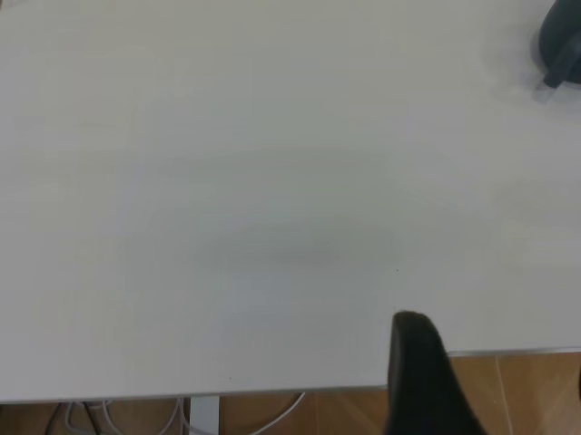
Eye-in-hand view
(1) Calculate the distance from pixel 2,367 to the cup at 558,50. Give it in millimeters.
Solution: 559 mm
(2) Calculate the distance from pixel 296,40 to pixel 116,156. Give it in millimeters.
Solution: 223 mm
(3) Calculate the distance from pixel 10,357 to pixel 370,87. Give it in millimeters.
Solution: 408 mm
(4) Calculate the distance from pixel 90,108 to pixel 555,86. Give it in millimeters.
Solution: 453 mm
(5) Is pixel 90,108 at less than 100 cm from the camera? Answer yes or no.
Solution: yes
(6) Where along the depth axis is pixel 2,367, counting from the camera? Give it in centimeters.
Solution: 44.9 cm
